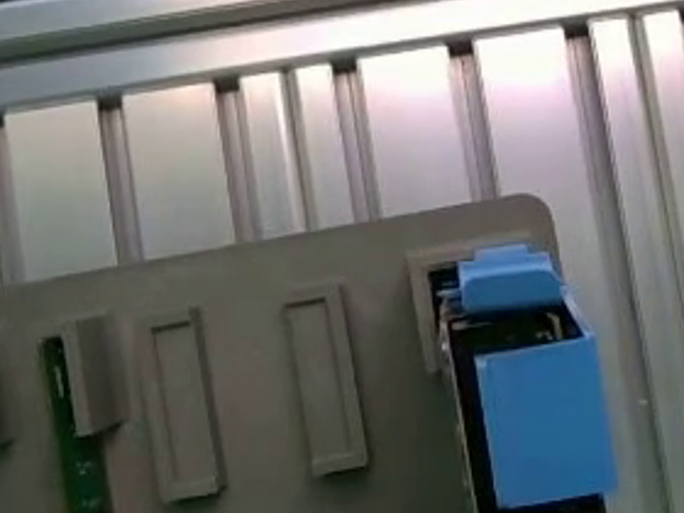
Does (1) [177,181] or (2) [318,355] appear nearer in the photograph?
(2) [318,355]

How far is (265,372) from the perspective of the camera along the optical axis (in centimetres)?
31.7

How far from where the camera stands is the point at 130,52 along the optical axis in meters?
0.333

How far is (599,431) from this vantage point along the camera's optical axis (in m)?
0.160

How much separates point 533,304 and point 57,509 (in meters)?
0.217

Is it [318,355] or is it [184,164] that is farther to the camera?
[184,164]

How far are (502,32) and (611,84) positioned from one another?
41 millimetres

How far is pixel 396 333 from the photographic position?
0.313m

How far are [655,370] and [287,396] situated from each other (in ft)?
0.396

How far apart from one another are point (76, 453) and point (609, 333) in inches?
6.69

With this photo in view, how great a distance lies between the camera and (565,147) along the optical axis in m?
0.316

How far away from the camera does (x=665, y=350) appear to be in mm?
312

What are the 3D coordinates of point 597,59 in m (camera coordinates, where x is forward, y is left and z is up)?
(0.315, -0.086, 0.066)

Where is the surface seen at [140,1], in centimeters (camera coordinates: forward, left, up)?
(33.1, 6.7, 8.6)

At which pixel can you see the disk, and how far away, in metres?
[531,416], 0.161 metres

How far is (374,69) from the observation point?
1.060 ft

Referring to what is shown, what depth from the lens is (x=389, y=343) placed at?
31.3 cm
